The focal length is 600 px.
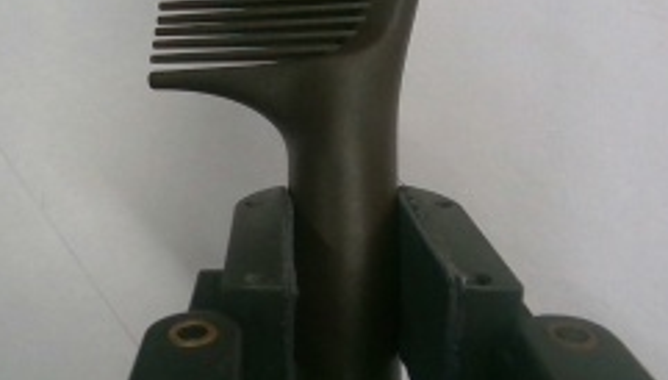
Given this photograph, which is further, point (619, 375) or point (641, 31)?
point (641, 31)

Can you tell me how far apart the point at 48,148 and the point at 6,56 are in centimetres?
4.1

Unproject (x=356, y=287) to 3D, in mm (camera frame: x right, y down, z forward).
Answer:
(3, 14, 89)

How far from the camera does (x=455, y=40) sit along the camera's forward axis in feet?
0.707

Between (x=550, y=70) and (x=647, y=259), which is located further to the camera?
(x=550, y=70)

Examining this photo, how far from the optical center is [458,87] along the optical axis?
0.208 meters

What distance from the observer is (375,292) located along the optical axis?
0.090m

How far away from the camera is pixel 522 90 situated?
208mm

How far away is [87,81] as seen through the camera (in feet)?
0.654

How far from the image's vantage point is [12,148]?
0.188 m

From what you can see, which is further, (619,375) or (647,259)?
(647,259)

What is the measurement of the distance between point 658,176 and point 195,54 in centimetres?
16.3

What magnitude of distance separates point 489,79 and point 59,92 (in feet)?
0.476

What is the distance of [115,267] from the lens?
0.174 meters

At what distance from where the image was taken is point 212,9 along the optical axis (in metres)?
0.094

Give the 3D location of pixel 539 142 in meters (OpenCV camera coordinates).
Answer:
(0.066, -0.015, 0.200)

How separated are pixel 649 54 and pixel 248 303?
198 mm

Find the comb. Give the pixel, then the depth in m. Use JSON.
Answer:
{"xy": [331, 98], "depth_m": 0.090}
